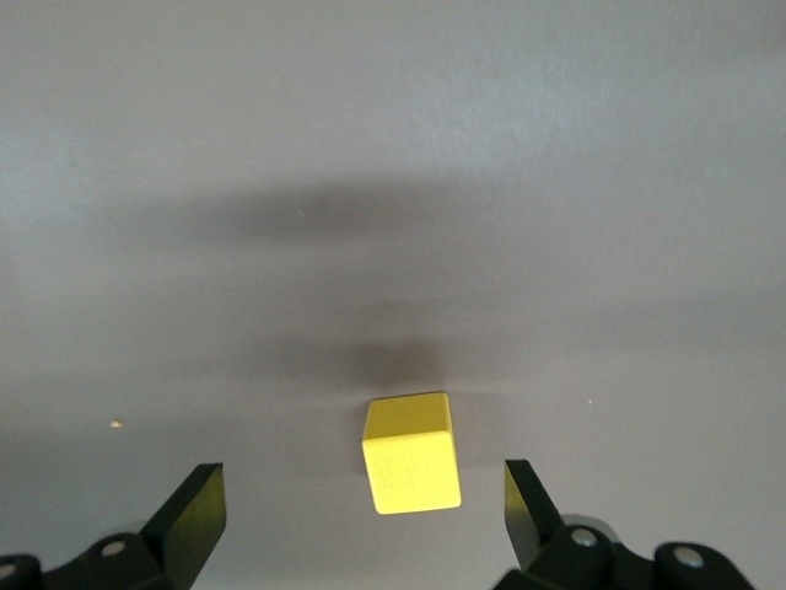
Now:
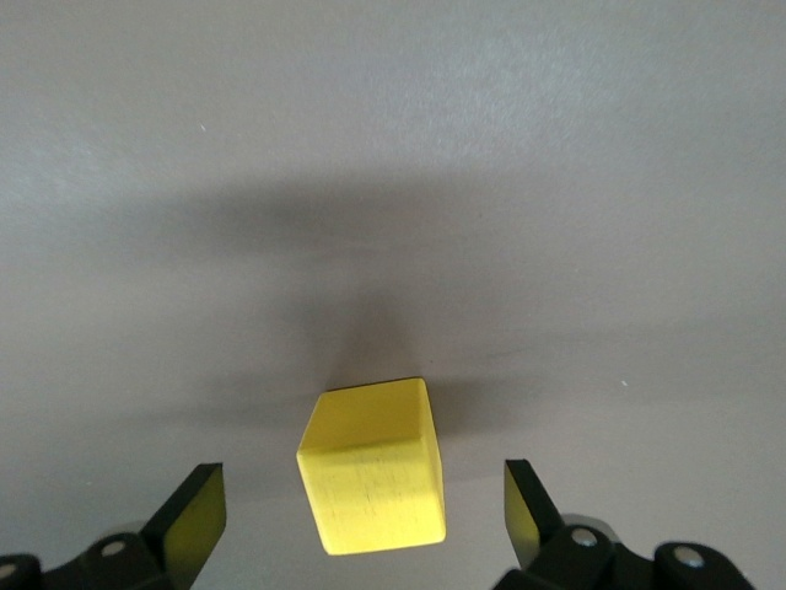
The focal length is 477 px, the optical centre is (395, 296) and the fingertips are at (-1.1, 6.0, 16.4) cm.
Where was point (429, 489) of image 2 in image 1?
[452, 468]
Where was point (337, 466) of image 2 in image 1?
[389, 452]
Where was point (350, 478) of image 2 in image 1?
[398, 460]
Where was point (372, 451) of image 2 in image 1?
[414, 441]
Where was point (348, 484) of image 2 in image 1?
[396, 464]
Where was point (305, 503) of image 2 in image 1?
[364, 477]
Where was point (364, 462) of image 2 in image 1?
[408, 449]
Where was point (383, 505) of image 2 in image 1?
[420, 479]
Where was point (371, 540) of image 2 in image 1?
[409, 503]
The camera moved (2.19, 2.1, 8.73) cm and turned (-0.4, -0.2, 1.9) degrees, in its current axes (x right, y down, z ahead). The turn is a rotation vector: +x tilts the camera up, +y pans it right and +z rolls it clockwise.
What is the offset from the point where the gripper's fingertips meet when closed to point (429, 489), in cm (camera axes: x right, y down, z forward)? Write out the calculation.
Match in image 1: (452, 468)
Lens distortion: small
Without the rotation = (452, 468) rotated by (0.4, 0.2, -1.9) degrees = (459, 462)
Shift in x = 459 − 429 = 30 px
Pixels from centre = 459 − 395 = 64 px
Depth = (focal length × move right − pixels from centre × move ahead) / shift = (477 × 2.19 − 64 × 8.73) / 30 = (1044.63 − 558.72) / 30 = 485.91 / 30 = 16.2 cm
Right of the camera = (x − centre x) × depth / focal length = (429 − 395) × 16.2 / 477 = 1.2 cm
Down from the camera = (y − centre y) × depth / focal length = (489 − 296) × 16.2 / 477 = 6.6 cm
From the fingertips = (right, down, depth) − fingertips = (1.2, 6.6, 16.2) − (-1.1, 6.0, 16.4) = (2.3, 0.6, -0.2) cm
Between the fingers? maybe
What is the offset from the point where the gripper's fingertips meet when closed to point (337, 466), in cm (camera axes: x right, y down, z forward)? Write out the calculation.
Match in image 1: (389, 452)
Lens distortion: small
Without the rotation = (389, 452) rotated by (0.4, 0.2, -1.9) degrees = (396, 448)
Shift in x = 396 − 337 = 59 px
Pixels from centre = 396 − 395 = 1 px
Depth = (focal length × move right − pixels from centre × move ahead) / shift = (477 × 2.19 − 1 × 8.73) / 59 = (1044.63 − 8.73) / 59 = 1035.9 / 59 = 17.6 cm
Right of the camera = (x − centre x) × depth / focal length = (337 − 395) × 17.6 / 477 = -2.1 cm
Down from the camera = (y − centre y) × depth / focal length = (466 − 296) × 17.6 / 477 = 6.3 cm
From the fingertips = (right, down, depth) − fingertips = (-2.1, 6.3, 17.6) − (-1.1, 6.0, 16.4) = (-1.0, 0.3, 1.2) cm
Between the fingers? maybe
